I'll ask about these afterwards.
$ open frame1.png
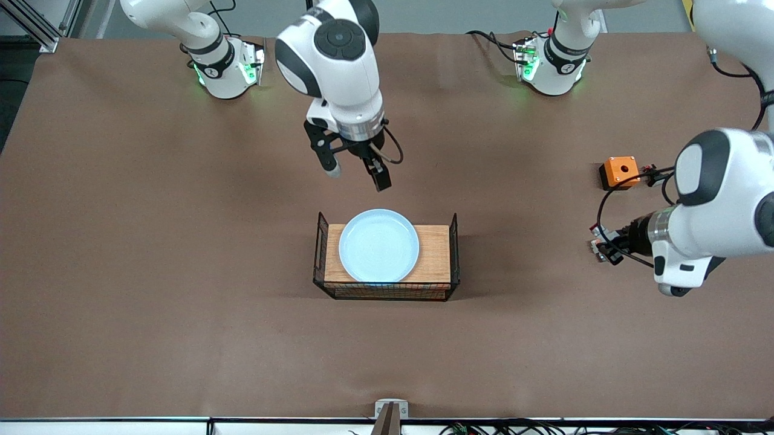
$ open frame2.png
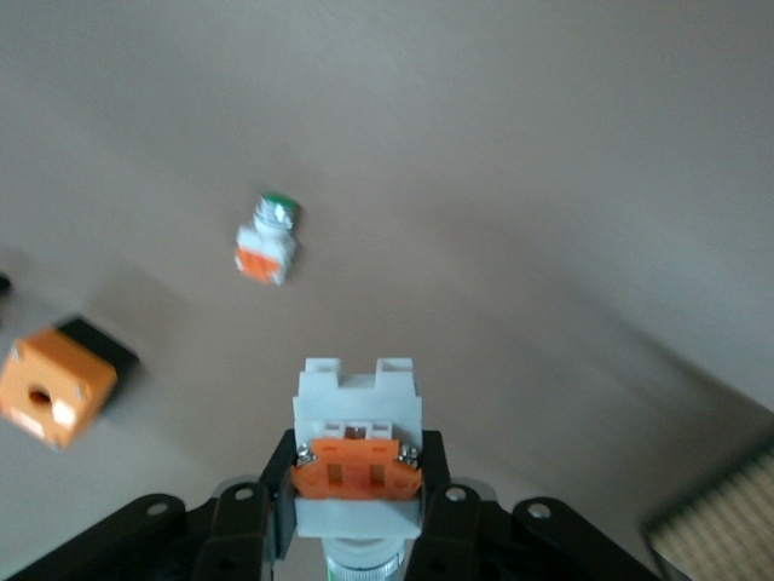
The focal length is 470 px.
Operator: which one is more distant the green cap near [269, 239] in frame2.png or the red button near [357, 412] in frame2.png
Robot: The green cap sits farther back.
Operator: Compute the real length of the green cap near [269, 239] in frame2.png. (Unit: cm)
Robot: close to 6.7 cm
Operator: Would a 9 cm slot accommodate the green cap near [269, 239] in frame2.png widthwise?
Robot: Yes.
